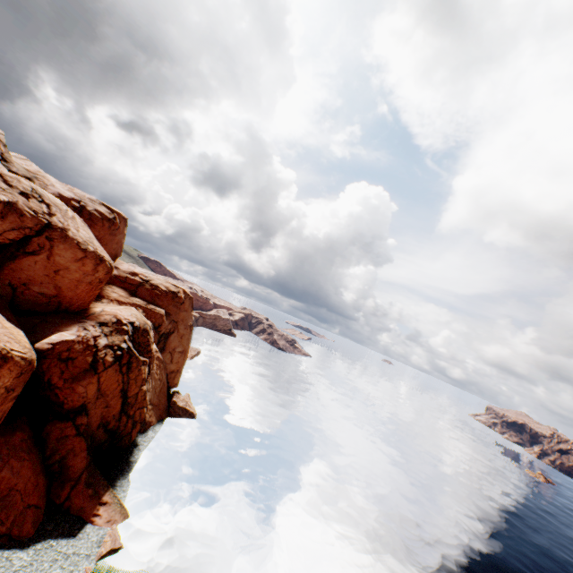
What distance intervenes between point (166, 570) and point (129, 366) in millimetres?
19521

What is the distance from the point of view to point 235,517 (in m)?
33.3

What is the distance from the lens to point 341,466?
54.6 metres

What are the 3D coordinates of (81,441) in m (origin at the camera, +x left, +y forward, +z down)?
(19.97, 27.97, 15.16)

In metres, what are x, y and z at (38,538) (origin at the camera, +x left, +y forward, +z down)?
(18.96, 21.94, 19.30)

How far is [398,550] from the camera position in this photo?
1524 inches

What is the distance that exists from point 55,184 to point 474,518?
9050cm

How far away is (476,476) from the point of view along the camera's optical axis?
79625 mm

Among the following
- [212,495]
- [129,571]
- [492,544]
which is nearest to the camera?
[129,571]

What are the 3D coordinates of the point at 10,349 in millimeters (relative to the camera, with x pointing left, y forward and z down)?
(21601, 22406, 4936)

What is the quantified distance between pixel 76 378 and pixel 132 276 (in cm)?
2617

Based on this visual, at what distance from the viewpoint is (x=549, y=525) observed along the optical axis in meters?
67.1

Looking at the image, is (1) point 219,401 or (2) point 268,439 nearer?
(2) point 268,439

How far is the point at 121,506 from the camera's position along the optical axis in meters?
28.1

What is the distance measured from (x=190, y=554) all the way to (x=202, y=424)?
921 inches

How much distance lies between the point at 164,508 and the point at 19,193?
119 ft

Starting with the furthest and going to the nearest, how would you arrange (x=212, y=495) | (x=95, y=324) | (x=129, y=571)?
(x=212, y=495)
(x=95, y=324)
(x=129, y=571)

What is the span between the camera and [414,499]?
177 feet

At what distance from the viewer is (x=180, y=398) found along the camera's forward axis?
5119 centimetres

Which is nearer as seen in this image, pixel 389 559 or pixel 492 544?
pixel 389 559

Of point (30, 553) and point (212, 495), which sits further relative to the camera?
point (212, 495)

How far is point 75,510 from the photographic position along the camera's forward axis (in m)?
25.3

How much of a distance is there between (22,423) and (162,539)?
16.6 metres
